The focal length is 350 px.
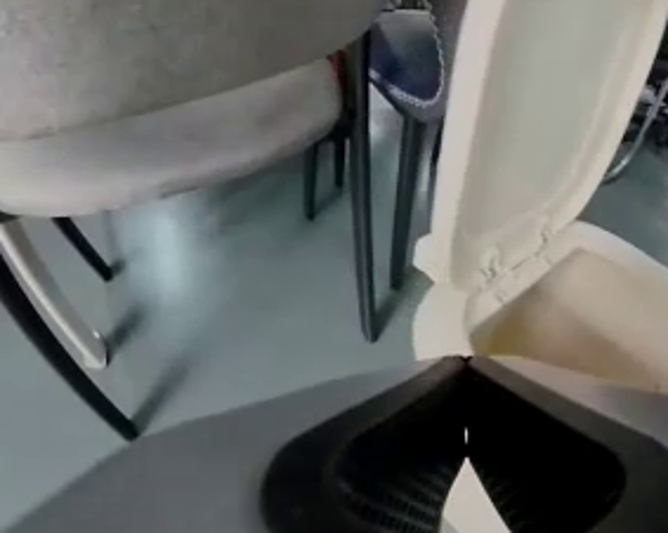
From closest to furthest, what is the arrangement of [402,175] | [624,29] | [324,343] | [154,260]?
1. [624,29]
2. [402,175]
3. [324,343]
4. [154,260]

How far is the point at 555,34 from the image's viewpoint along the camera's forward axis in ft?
0.408

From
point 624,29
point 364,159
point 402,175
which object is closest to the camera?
point 624,29

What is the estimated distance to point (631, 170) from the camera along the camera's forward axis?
96.0 centimetres

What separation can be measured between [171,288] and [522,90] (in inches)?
29.50

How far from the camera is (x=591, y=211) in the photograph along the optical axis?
83.6 cm

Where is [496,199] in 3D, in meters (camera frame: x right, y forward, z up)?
(0.097, 0.198, 0.039)

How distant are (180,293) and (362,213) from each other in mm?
443

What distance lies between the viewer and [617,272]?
0.818 ft

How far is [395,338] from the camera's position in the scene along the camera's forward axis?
66.0cm

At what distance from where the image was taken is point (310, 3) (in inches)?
7.16

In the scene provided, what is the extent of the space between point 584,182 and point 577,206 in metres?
0.022

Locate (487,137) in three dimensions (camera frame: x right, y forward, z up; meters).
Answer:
(0.072, 0.153, 0.062)

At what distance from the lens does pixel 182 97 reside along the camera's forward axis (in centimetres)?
18.0

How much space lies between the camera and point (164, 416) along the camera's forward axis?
59.3cm

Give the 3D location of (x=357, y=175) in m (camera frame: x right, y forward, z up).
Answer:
(0.027, 0.460, 0.117)

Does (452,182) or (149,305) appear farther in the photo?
(149,305)

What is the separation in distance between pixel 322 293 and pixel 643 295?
0.570 m

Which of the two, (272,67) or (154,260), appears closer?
(272,67)

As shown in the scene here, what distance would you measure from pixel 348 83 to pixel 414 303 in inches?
17.73

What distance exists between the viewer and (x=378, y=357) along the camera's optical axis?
638 mm

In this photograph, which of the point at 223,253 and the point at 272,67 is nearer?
the point at 272,67

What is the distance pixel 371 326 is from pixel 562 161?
46.4cm
